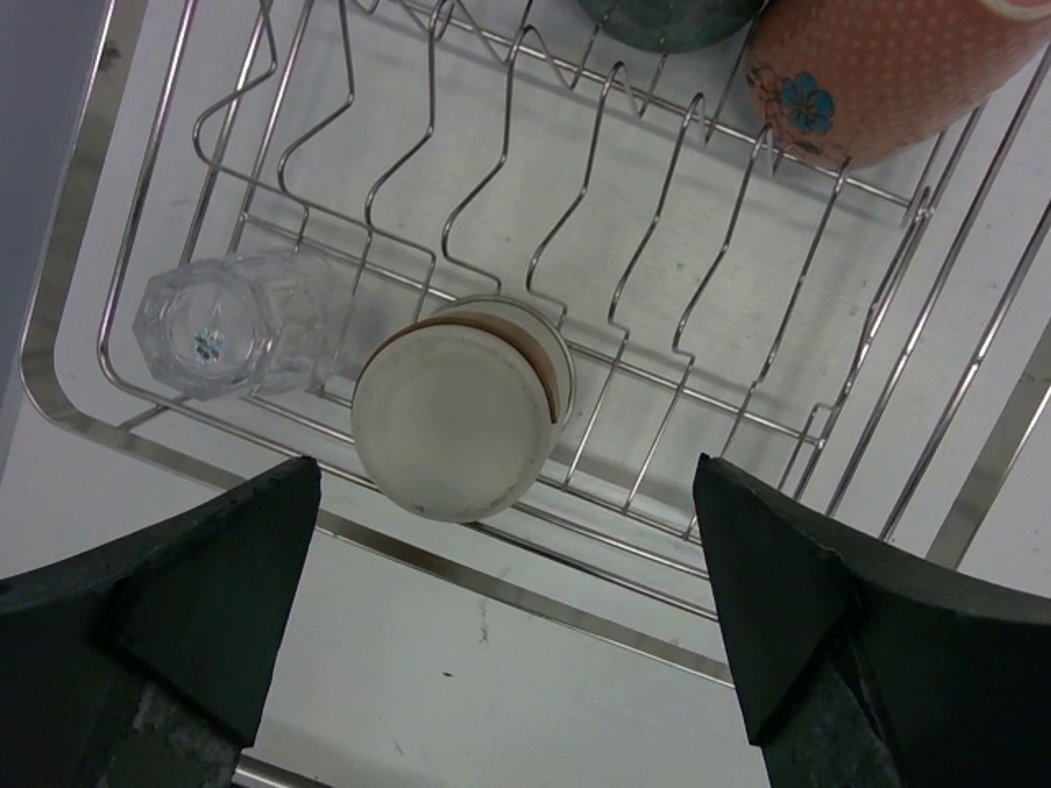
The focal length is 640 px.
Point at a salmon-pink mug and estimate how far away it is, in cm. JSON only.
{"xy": [856, 81], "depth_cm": 20.3}
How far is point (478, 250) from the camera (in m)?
0.304
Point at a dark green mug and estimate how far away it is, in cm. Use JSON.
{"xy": [659, 25], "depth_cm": 24.3}
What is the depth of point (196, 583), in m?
0.094
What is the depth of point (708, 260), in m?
0.301
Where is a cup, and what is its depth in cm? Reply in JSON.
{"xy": [462, 409], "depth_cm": 20.0}
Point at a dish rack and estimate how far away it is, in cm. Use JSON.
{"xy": [549, 164], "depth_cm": 29.7}
